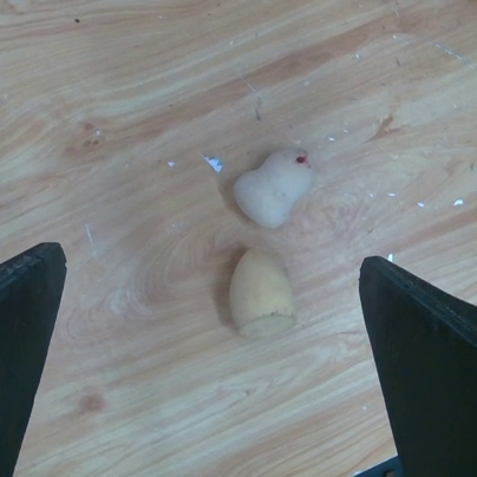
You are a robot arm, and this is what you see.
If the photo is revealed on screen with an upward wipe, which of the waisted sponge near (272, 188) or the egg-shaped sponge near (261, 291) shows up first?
the egg-shaped sponge
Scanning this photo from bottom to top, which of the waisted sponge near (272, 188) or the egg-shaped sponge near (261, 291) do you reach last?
the waisted sponge
